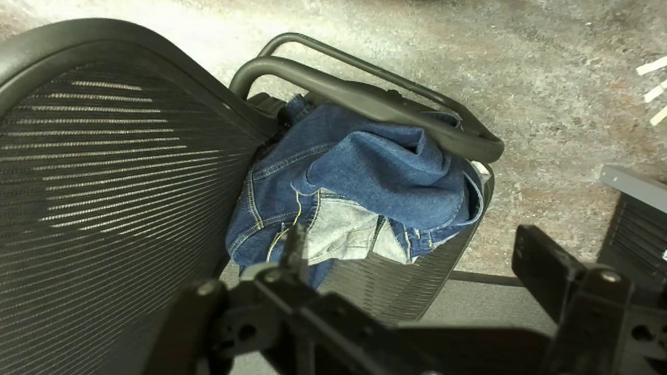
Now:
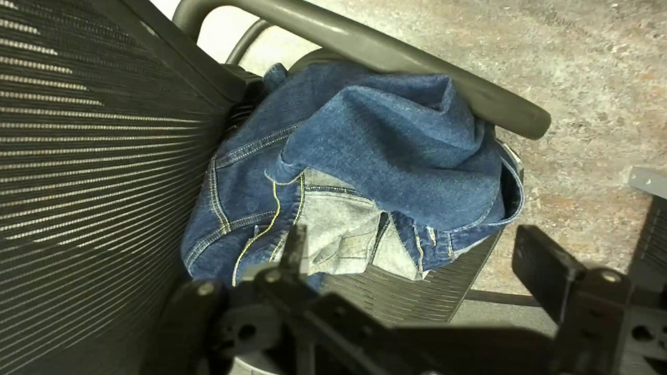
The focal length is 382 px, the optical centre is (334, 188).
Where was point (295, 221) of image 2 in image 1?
[313, 220]
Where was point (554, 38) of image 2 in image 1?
[535, 52]
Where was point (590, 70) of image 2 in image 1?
[566, 80]
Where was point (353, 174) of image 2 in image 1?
[357, 195]
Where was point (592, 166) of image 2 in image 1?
[567, 164]
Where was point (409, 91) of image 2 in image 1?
[396, 136]
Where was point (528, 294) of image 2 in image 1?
[513, 275]
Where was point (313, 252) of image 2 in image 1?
[327, 244]
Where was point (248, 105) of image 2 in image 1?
[277, 132]
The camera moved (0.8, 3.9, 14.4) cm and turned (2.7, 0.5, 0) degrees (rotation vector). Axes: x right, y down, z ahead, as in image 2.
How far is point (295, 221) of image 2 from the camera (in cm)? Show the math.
Same point in image 1: (313, 220)
Lens distortion: small
Without the rotation = (313, 220) rotated by (-2.7, -0.5, 0) degrees = (310, 238)
Shift in y = 238 - 221 = 17 px
Pixels from centre = 238 - 188 = 50 px
Depth = (focal length · move down - pixels from centre · move ahead) / shift = (382 · 3.9 - 50 · 14.4) / 17 = (1489.8 - 720) / 17 = 769.8 / 17 = 45.3 cm
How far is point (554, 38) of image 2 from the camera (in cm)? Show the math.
Same point in image 1: (535, 52)
Lens distortion: small
Without the rotation = (535, 52) rotated by (-2.7, -0.5, 0) degrees = (528, 73)
Shift in y = 73 - 38 = 35 px
Pixels from centre = 73 - 188 = -115 px
Depth = (focal length · move down - pixels from centre · move ahead) / shift = (382 · 3.9 - (-115) · 14.4) / 35 = (1489.8 - (-1656)) / 35 = 3145.8 / 35 = 89.9 cm
